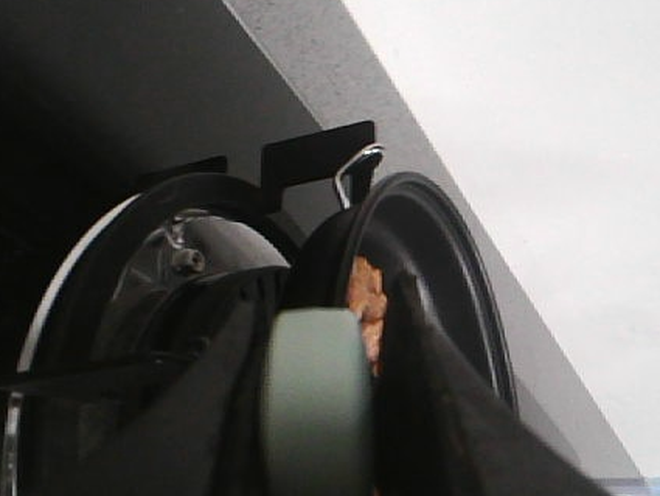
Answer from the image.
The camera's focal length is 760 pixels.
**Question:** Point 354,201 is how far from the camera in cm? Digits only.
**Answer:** 28

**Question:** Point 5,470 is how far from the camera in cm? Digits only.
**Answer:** 20

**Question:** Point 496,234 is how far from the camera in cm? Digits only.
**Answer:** 65

